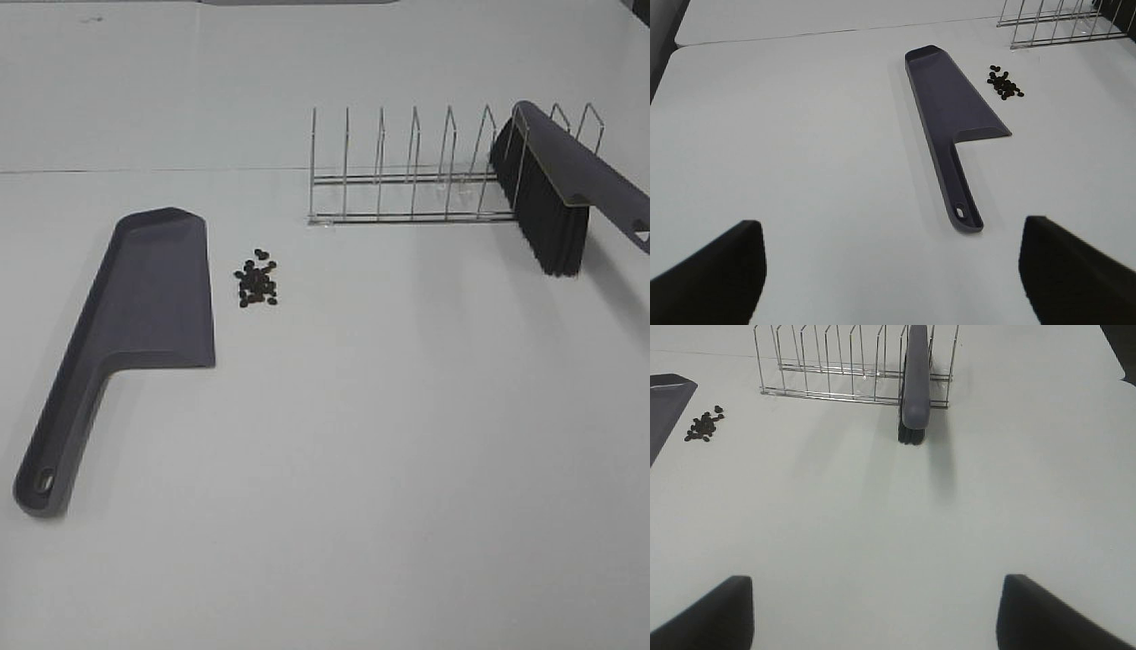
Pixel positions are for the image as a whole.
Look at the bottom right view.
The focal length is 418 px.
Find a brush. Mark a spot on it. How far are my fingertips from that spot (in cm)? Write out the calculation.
Where the fingertips would meet: pixel (876, 604), depth ≈ 12.0 cm
Brush: pixel (915, 388), depth ≈ 42.9 cm
Forward = object depth - fingertip depth = 42.9 - 12.0 = 30.9 cm
Right of the fingertips ≈ 4.0 cm
Down from the fingertips ≈ -14.1 cm
Total distance = √(forward² + right² + down²) = √(30.9² + 4.0² + (-14.1)²) = 34.2 cm
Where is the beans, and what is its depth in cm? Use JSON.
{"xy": [705, 425], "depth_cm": 61.7}
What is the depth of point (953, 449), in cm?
57.6
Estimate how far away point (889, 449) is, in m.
0.577
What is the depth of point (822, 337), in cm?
81.3
